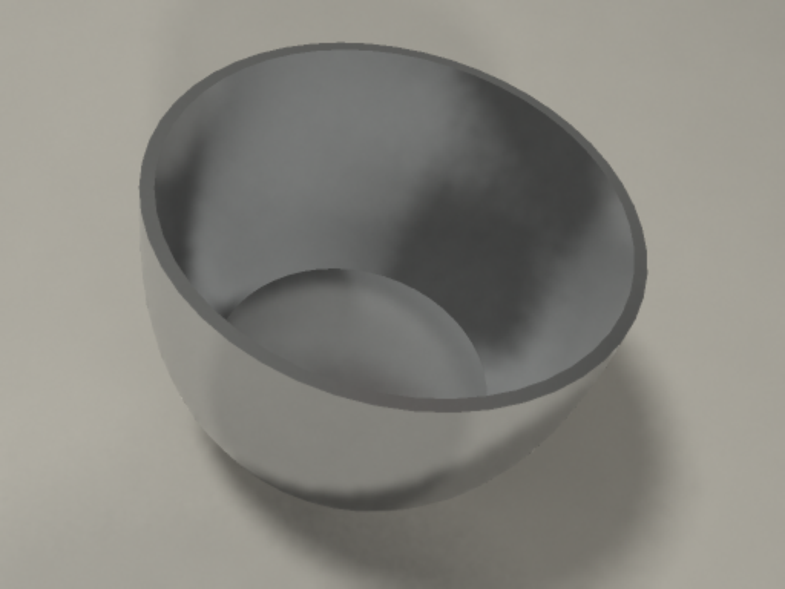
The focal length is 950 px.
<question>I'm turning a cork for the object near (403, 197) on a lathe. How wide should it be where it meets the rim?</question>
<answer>15.0 centimetres.</answer>
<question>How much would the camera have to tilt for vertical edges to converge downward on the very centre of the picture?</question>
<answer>42°.</answer>
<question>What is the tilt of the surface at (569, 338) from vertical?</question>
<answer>11°.</answer>
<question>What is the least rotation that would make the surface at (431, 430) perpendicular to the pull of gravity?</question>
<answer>90°.</answer>
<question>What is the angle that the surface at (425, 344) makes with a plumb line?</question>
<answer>90°.</answer>
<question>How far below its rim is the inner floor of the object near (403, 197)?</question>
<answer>9.4 centimetres.</answer>
